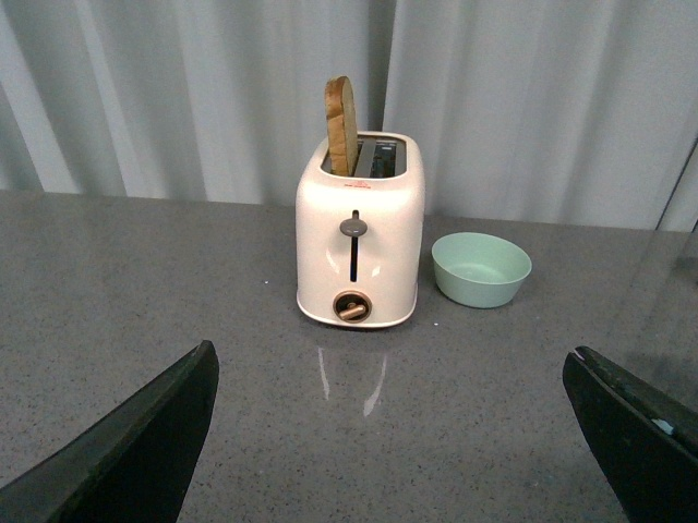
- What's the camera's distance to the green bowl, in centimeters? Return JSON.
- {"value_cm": 58.7}
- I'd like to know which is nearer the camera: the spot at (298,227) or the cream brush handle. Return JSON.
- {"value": null}
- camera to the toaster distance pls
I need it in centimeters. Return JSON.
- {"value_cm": 40.8}
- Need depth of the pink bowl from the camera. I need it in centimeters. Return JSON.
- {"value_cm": null}
